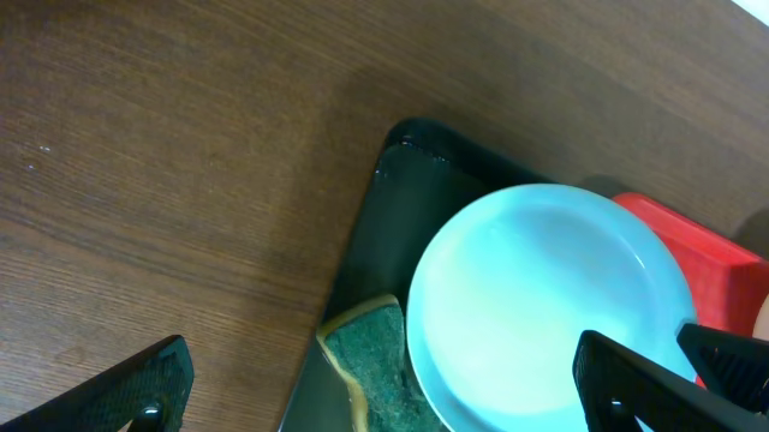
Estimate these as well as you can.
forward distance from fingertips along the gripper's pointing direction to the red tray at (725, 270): 24.1 cm
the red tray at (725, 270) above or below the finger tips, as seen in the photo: Above
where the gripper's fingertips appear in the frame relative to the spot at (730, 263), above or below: Below
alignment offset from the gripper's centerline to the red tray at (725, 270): 32.6 cm to the right, 13.7 cm down
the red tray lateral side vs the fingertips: Right
